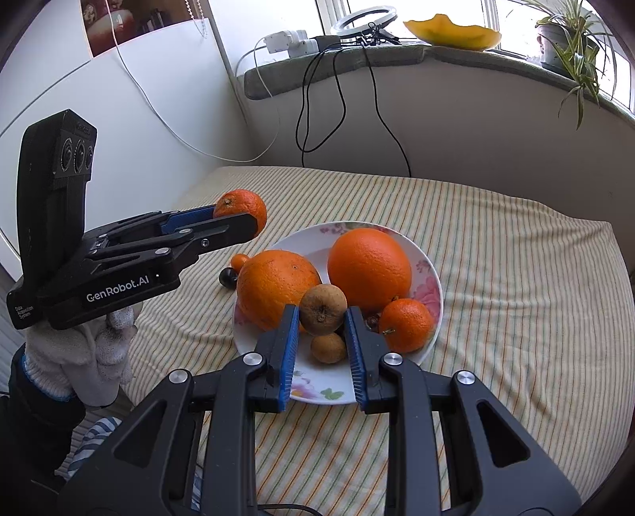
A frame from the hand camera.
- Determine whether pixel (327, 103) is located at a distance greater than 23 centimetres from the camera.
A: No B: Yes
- B
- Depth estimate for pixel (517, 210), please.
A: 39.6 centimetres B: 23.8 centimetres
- B
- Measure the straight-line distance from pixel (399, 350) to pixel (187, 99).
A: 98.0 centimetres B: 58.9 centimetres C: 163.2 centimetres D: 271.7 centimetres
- B
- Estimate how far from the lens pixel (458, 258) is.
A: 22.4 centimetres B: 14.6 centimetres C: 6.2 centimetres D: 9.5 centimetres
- A
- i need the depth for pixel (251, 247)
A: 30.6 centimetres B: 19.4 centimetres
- A
